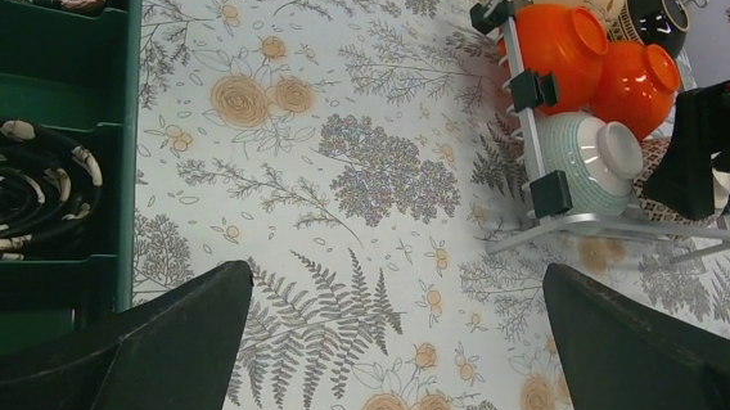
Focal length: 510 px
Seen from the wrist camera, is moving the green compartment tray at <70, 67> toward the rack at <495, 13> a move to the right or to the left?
Right
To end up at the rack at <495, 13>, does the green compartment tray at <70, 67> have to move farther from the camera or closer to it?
Farther
